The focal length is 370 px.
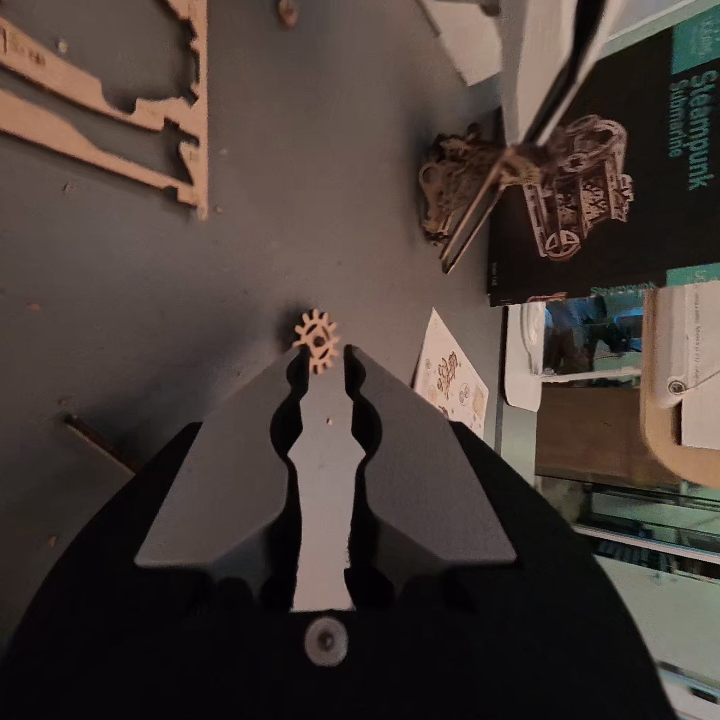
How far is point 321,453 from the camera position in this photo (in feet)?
0.607

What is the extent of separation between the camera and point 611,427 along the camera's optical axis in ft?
7.777

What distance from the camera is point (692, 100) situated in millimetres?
305

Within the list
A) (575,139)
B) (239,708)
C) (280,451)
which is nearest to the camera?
(239,708)

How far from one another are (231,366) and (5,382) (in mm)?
68

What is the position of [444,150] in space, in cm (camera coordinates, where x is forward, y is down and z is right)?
(26.3, -13.8, 5.4)

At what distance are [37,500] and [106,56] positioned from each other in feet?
0.432

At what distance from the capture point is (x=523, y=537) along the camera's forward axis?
68mm

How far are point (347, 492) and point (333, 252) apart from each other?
129 mm

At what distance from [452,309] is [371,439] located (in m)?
0.237

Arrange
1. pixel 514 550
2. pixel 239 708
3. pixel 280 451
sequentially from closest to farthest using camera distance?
pixel 239 708, pixel 514 550, pixel 280 451

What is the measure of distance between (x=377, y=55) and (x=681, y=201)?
0.242m

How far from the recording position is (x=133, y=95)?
118 millimetres

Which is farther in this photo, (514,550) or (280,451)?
(280,451)

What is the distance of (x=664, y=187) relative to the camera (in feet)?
1.007

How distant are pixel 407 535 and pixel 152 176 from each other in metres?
0.126

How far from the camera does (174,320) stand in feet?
0.415

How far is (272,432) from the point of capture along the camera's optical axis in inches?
3.56

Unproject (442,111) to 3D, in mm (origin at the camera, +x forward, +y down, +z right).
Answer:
(303, -188, 60)

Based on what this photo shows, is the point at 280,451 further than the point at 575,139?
No

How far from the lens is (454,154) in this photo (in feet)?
0.844

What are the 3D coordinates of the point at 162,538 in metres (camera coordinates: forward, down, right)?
(0.063, 0.033, -0.036)
